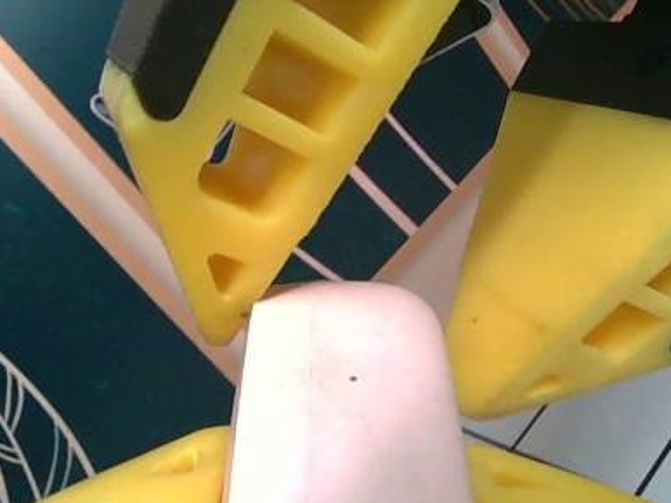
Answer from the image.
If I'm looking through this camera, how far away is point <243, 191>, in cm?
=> 8.4
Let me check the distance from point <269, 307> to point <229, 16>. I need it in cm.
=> 3.5
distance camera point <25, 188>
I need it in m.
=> 0.437
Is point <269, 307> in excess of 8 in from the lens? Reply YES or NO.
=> NO.
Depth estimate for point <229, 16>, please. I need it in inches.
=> 2.5
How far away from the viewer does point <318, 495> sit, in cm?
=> 6.4
